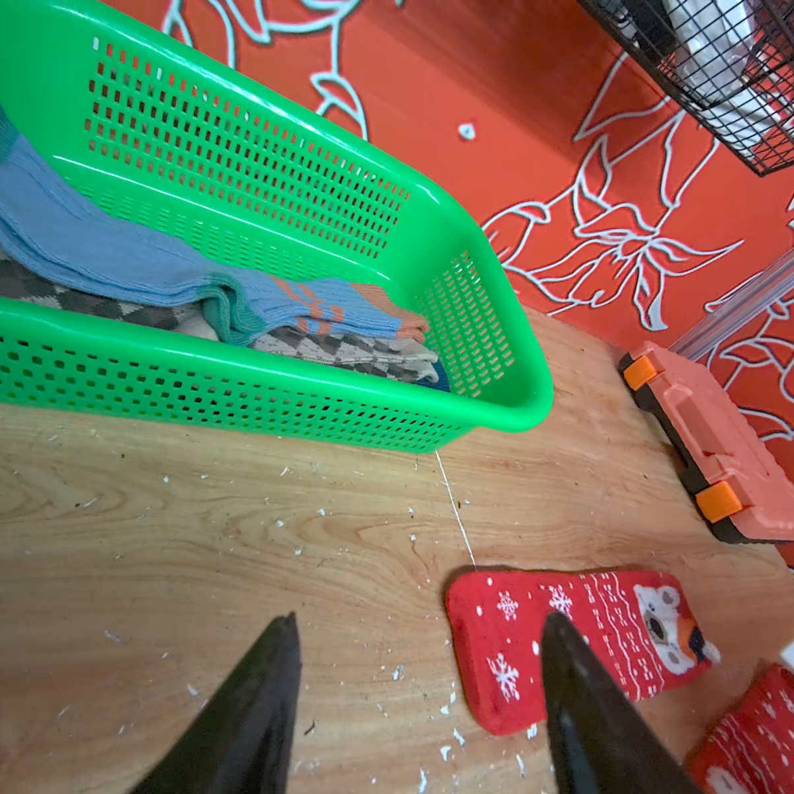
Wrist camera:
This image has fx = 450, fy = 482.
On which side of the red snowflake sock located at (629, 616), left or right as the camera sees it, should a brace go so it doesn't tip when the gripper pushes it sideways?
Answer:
right
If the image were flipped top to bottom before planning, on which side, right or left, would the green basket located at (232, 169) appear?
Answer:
left
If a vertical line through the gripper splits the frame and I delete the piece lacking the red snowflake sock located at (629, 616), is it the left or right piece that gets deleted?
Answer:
left
